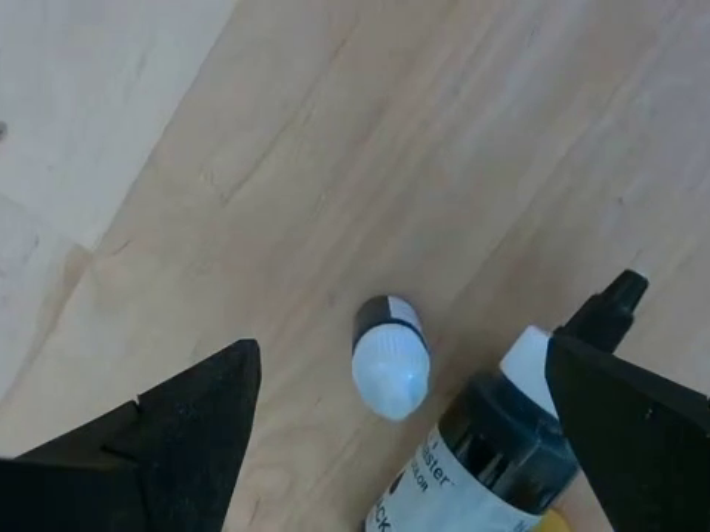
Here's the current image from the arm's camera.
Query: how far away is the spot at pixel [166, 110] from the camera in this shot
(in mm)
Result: That's 126 mm.
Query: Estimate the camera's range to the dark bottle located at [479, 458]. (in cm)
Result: Roughly 11.5 cm from the viewpoint.
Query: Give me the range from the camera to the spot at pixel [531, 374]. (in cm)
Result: It's roughly 11.3 cm from the lens.
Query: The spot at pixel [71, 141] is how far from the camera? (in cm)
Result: About 12.9 cm from the camera.
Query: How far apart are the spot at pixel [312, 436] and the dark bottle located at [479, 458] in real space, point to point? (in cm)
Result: It comes to 5.5 cm.
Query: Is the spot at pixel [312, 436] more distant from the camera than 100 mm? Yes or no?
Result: Yes.
